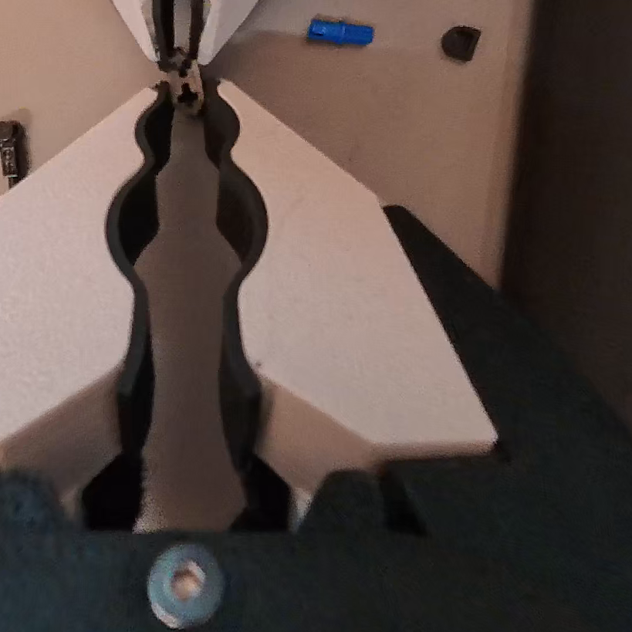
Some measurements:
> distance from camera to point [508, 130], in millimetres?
The estimated depth of point [508, 130] from the camera is 164 millimetres.
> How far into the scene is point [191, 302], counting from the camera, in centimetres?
The distance from the camera to point [191, 302] is 16.6 centimetres.
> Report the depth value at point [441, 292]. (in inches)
Point [441, 292] is at a depth of 3.4 inches.
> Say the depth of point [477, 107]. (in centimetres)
The range from the camera to point [477, 107] is 16.1 centimetres.
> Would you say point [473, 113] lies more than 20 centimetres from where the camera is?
no
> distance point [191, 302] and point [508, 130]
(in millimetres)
Between point [191, 302] and point [508, 130], the distance is 93 millimetres.
